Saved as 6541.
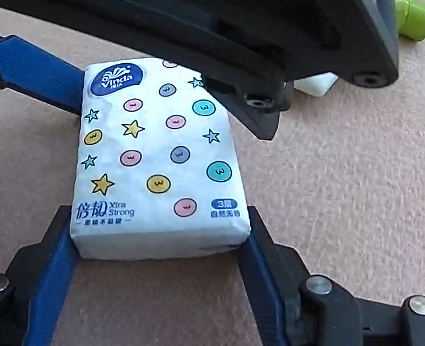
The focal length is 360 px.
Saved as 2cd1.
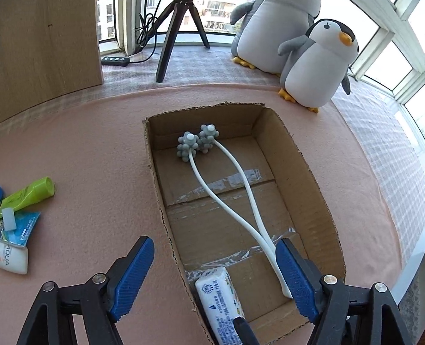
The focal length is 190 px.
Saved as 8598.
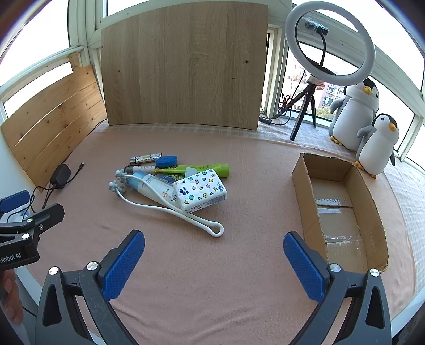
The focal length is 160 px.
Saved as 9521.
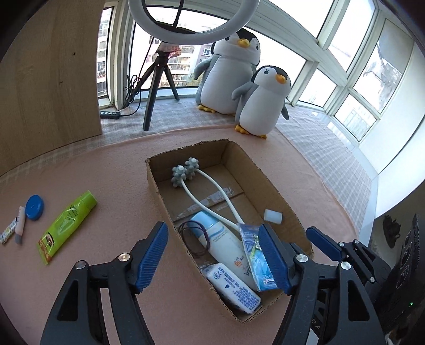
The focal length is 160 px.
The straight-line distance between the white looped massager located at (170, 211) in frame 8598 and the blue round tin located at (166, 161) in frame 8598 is 121 millimetres.
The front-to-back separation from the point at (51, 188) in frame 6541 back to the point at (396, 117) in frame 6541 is 36 millimetres.
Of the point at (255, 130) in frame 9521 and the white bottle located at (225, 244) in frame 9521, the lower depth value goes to the white bottle located at (225, 244) in frame 9521.
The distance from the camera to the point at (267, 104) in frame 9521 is 388 millimetres.
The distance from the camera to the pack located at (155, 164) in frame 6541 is 109 millimetres.
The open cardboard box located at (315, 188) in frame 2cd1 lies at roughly 207 millimetres from the camera.
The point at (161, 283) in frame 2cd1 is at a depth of 182 millimetres.
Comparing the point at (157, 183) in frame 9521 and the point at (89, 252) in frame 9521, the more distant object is the point at (157, 183) in frame 9521.
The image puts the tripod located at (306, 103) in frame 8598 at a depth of 394 millimetres.
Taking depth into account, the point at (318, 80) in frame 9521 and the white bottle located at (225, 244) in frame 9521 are 1260 millimetres apart.
